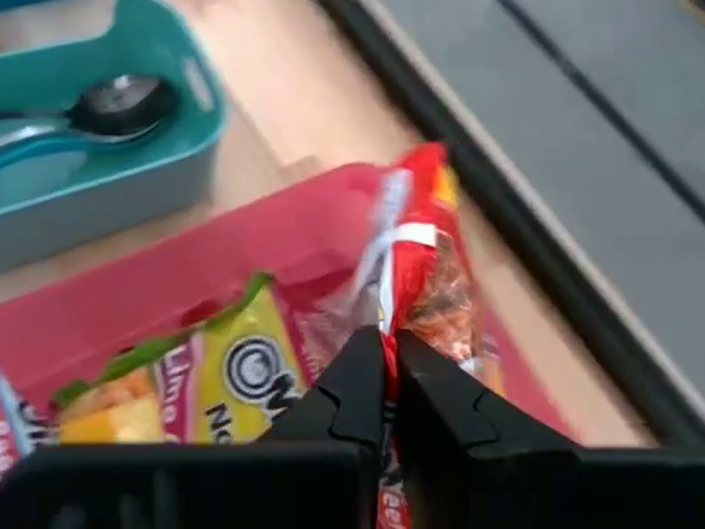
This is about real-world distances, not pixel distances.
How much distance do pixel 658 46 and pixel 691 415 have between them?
7.113 ft

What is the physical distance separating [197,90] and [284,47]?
3.80 inches

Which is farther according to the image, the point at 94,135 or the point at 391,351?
the point at 94,135

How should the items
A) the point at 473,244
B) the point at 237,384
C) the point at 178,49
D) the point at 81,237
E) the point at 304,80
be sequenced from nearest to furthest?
1. the point at 237,384
2. the point at 81,237
3. the point at 178,49
4. the point at 473,244
5. the point at 304,80

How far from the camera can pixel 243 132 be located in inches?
11.23

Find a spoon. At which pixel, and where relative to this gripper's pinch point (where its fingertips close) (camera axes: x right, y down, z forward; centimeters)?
(115, 102), offset (-13.3, -10.4, 13.9)

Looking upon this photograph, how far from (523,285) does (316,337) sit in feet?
0.525

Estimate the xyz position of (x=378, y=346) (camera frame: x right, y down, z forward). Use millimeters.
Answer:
(5, 16, 94)

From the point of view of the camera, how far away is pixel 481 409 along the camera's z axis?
6.9 cm

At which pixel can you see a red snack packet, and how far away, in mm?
(419, 287), 111 mm

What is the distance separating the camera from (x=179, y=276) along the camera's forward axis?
202mm

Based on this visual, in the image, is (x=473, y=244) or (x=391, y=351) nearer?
(x=391, y=351)

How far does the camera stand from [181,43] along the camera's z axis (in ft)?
0.783

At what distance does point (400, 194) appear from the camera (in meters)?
0.133

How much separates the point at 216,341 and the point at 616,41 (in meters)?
2.193

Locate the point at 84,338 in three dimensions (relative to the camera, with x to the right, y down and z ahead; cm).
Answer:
(-11.2, 3.1, 19.6)

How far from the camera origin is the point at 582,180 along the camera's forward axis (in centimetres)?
153.1

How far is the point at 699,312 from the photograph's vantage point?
1.420 m

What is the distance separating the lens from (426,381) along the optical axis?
7.8 cm
